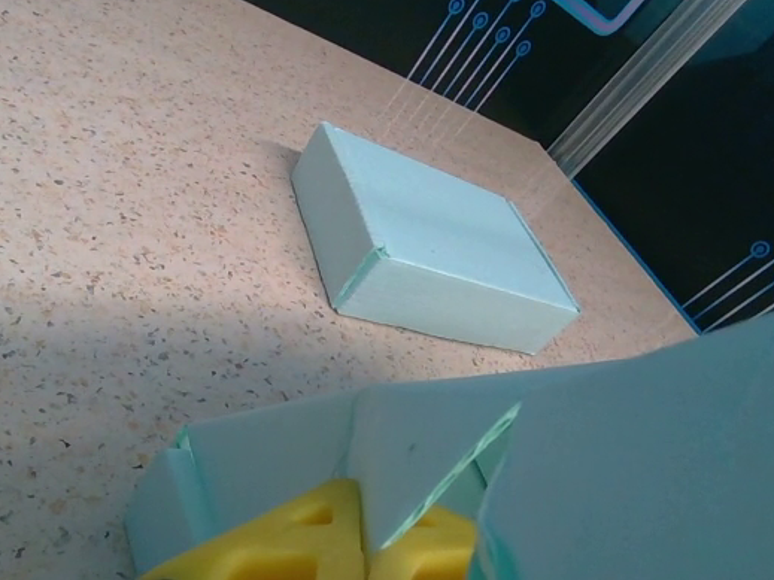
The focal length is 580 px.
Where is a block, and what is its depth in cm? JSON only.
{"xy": [425, 252], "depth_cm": 27.7}
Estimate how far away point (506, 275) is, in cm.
31.1
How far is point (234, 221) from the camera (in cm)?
28.1
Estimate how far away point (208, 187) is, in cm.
28.7
